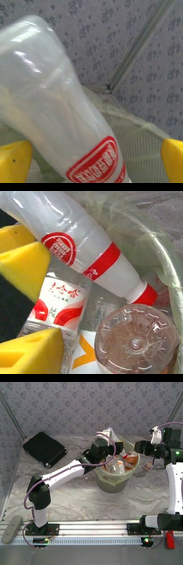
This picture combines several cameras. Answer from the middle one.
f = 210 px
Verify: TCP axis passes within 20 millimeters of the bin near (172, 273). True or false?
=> false
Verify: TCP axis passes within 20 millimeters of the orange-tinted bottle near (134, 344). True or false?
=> false
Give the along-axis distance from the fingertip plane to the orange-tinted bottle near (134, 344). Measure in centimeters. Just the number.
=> 2.8
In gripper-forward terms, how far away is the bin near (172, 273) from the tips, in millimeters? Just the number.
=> 67
